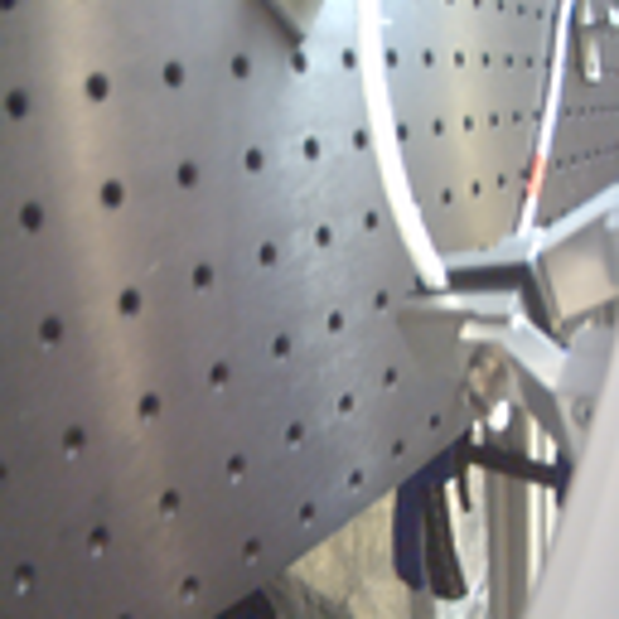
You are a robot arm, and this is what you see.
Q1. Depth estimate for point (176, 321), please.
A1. The range from the camera to point (176, 321) is 15.3cm.

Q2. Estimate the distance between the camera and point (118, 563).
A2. Judging by eye, point (118, 563) is 14.2cm from the camera.

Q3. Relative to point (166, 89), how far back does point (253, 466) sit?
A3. Subtracting the depth of point (166, 89) from that of point (253, 466) gives 2.4cm.

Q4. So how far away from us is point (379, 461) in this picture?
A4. In camera coordinates, point (379, 461) has a depth of 20.8cm.

